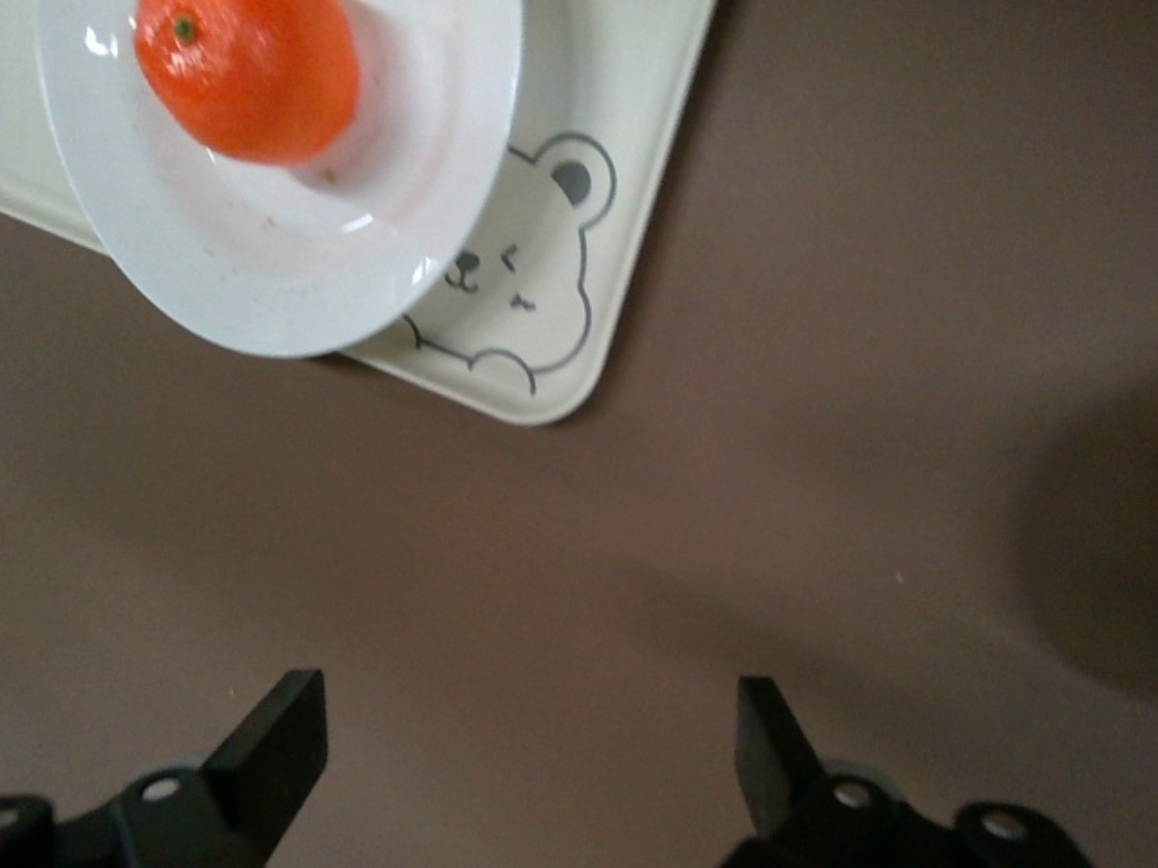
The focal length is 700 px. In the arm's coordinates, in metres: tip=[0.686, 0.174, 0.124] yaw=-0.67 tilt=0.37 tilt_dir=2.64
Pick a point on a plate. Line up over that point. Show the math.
Plate: at (254, 290)
Where the gripper would land: (668, 529)
Error right in the image: about -0.180 m
Error up in the image: about 0.098 m
Image right, in the arm's axes = (cos(yaw), sin(yaw)) = (cos(-0.67), sin(-0.67)) = (0.784, -0.621)
Image up, in the arm's axes = (-sin(yaw), cos(yaw)) = (0.621, 0.784)
Move = error right * image right + error up * image up = -0.180 * (0.784, -0.621) + 0.098 * (0.621, 0.784) = (-0.080, 0.189) m
Goal = tip + move = (0.686, 0.174) + (-0.080, 0.189) = (0.606, 0.363) m
Length of the move = sqrt((-0.080)^2 + 0.189^2) = 0.205 m
Lined up before moving (within 0.02 m)? 0.205 >= 0.02, so no
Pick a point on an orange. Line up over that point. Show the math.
Orange: at (248, 73)
Where the gripper would land: (668, 529)
Error right in the image: about -0.130 m
Error up in the image: about 0.169 m
Image right, in the arm's axes = (cos(yaw), sin(yaw)) = (cos(-0.67), sin(-0.67)) = (0.784, -0.621)
Image up, in the arm's axes = (-sin(yaw), cos(yaw)) = (0.621, 0.784)
Move = error right * image right + error up * image up = -0.130 * (0.784, -0.621) + 0.169 * (0.621, 0.784) = (0.003, 0.213) m
Goal = tip + move = (0.686, 0.174) + (0.003, 0.213) = (0.689, 0.387) m
Length of the move = sqrt(0.003^2 + 0.213^2) = 0.213 m
Lined up before moving (within 0.02 m)? 0.213 >= 0.02, so no
